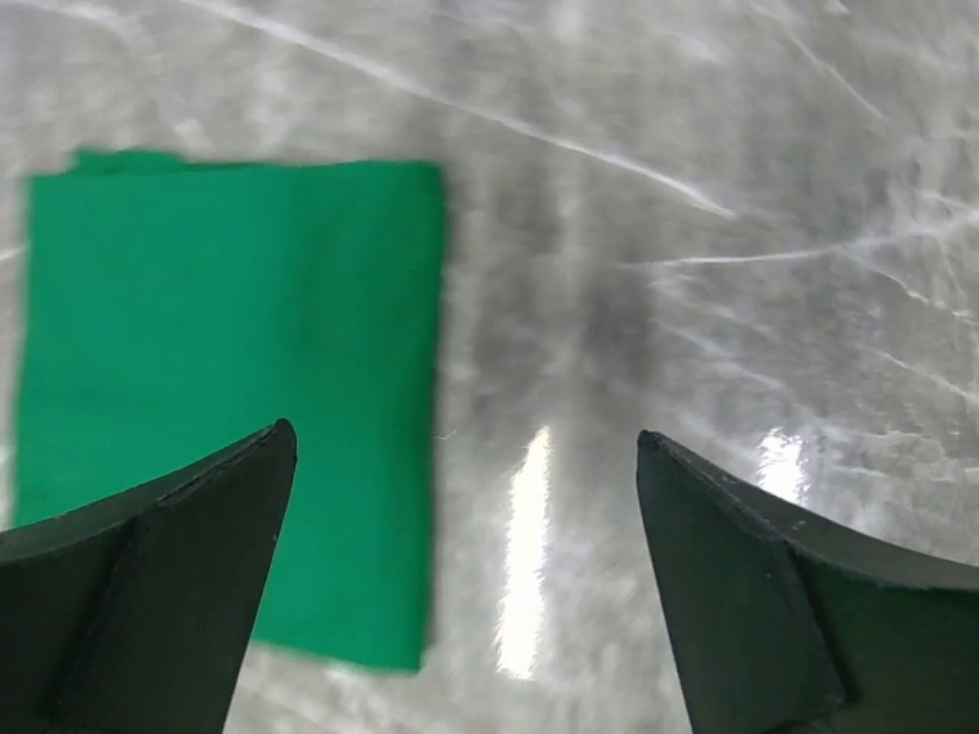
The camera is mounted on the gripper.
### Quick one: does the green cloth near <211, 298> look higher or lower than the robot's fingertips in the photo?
Higher

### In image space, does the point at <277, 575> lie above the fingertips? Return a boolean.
False

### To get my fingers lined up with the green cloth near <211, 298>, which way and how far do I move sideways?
Left 4.6 in

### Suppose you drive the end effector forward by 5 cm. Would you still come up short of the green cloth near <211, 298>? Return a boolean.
True

